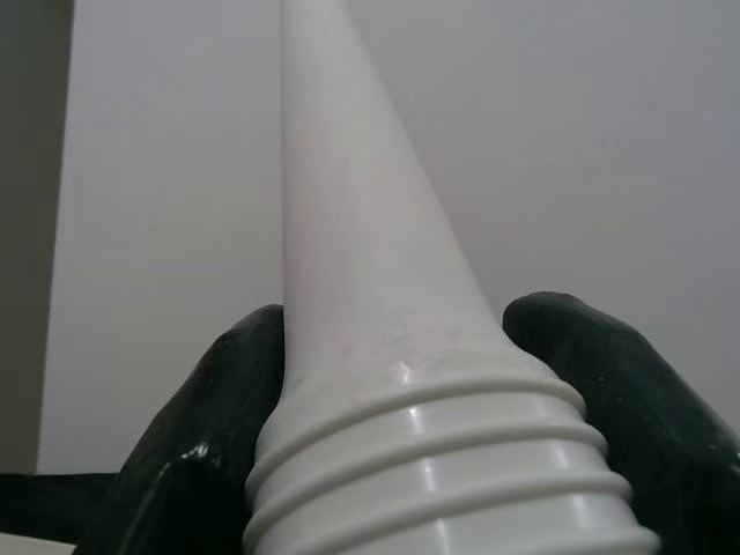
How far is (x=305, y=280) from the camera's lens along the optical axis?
0.074m

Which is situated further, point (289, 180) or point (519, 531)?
point (289, 180)

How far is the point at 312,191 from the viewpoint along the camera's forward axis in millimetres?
80

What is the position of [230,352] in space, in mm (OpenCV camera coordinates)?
(-21, 12, 70)

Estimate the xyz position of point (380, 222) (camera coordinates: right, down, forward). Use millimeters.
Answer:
(2, -8, 74)

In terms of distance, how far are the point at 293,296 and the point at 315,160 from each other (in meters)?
0.026

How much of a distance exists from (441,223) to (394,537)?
0.049m

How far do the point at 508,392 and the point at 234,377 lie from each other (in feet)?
0.122

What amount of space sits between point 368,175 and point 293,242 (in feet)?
0.057

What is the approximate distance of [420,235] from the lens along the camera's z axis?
0.075 meters

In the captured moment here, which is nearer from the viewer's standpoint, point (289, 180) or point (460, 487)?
point (460, 487)

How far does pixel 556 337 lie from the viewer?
0.077 metres

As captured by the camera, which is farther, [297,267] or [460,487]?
[297,267]

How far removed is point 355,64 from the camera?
10.1cm

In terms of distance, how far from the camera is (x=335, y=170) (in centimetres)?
8.1

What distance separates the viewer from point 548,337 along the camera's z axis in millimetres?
78

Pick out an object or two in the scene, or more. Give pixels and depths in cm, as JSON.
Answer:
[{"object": "loose white leg", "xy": [371, 265], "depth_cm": 6.9}]

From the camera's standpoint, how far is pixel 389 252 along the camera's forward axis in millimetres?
71
